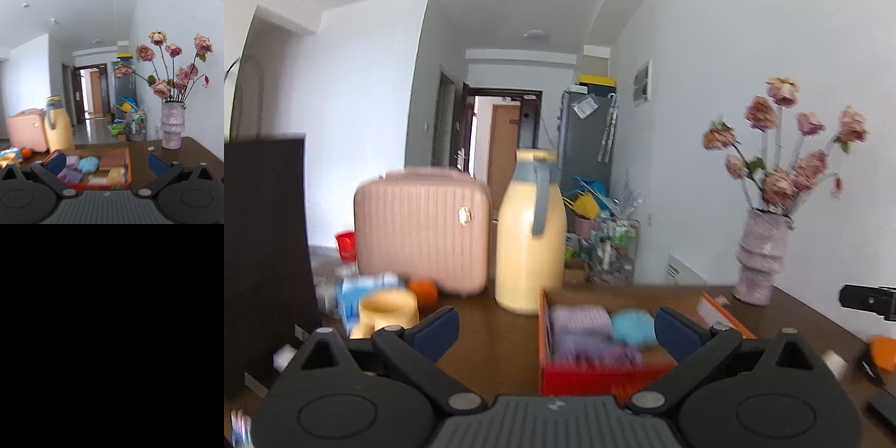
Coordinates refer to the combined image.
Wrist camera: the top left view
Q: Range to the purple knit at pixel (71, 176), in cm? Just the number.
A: 40.1
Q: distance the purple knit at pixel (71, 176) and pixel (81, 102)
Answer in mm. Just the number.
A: 4293
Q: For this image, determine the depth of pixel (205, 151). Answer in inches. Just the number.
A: 19.8
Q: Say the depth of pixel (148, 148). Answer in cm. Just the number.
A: 62.1
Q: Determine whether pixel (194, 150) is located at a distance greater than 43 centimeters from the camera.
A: yes
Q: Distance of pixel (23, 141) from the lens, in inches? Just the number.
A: 24.5
